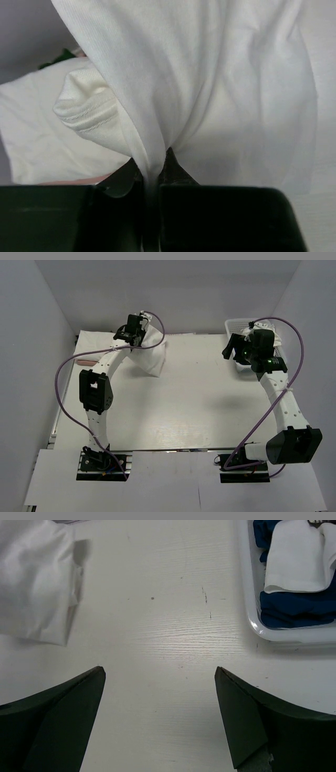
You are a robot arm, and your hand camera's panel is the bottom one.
the held shirt at 36,583 offset from gripper (L/R) = 283 millimetres to the left
range to the held shirt at 36,583 = 444 millimetres
